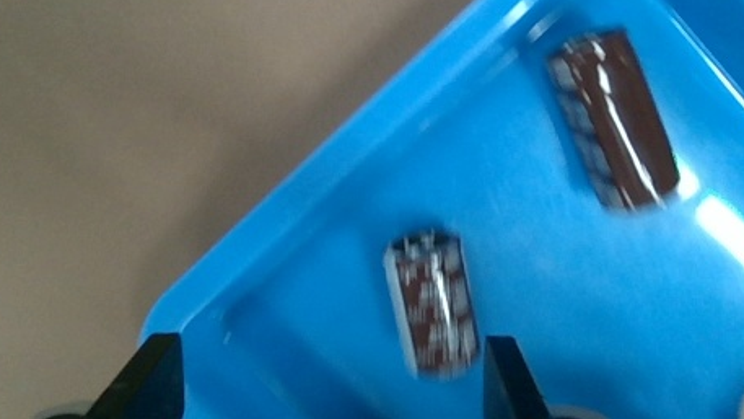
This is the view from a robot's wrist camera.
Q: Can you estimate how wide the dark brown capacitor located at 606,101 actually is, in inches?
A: roughly 1.2 inches
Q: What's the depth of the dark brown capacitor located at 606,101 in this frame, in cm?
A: Its depth is about 21.0 centimetres.
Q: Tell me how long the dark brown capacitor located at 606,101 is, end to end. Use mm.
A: I'd say 61 millimetres.
